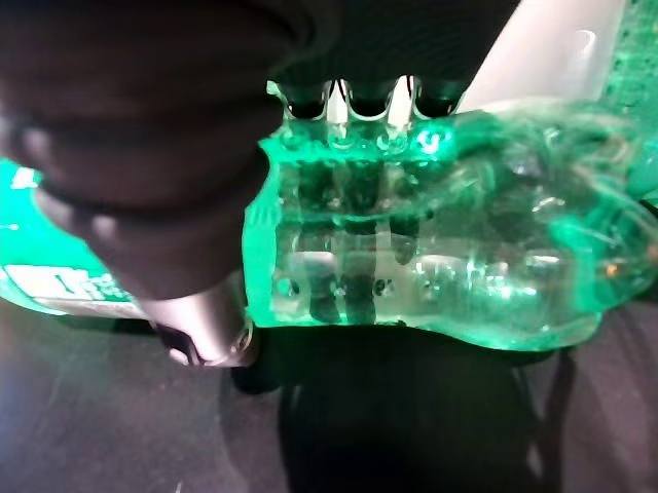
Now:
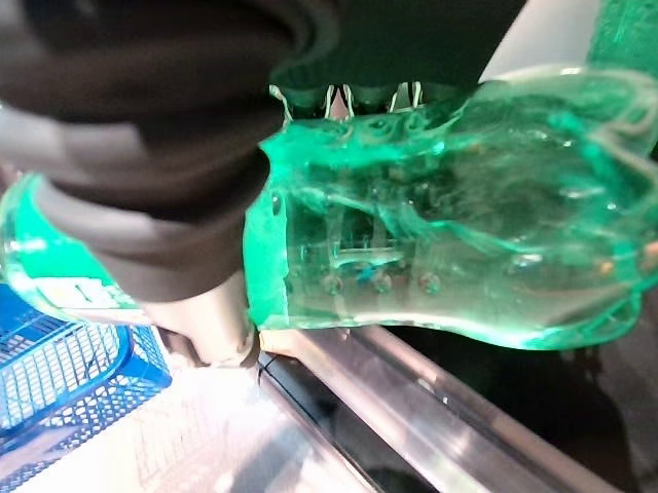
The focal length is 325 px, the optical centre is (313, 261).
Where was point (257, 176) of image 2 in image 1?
on the gripper
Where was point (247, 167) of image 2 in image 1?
on the gripper
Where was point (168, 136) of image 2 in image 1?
on the gripper
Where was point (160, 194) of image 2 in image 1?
on the gripper
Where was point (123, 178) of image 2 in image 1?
on the gripper
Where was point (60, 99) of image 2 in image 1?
on the gripper
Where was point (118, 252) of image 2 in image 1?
on the gripper
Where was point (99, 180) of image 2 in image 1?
on the gripper
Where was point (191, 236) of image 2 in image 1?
on the gripper
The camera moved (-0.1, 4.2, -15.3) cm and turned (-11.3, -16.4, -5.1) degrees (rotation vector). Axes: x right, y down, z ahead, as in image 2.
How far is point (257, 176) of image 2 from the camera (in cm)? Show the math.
In image 1: it moves with the camera, so can't triangulate
Depth: about 6.7 cm
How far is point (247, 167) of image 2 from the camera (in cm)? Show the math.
In image 1: it moves with the camera, so can't triangulate
Depth: about 6.5 cm
